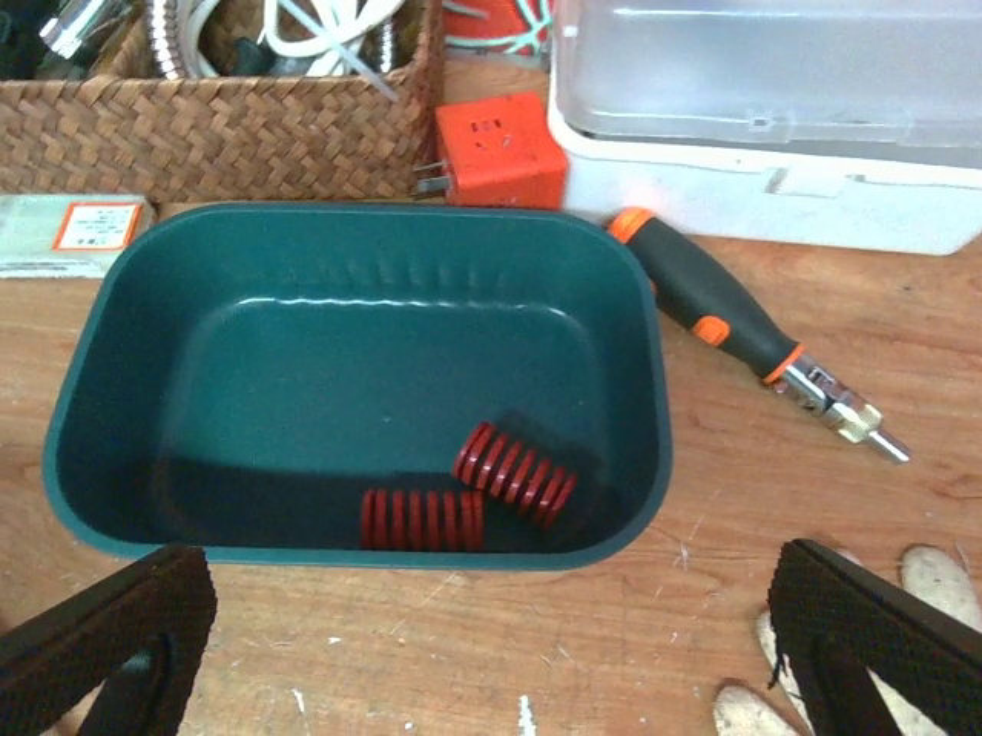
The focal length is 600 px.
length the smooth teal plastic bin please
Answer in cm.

~24.5 cm

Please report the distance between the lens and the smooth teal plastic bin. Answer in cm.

~28.6 cm

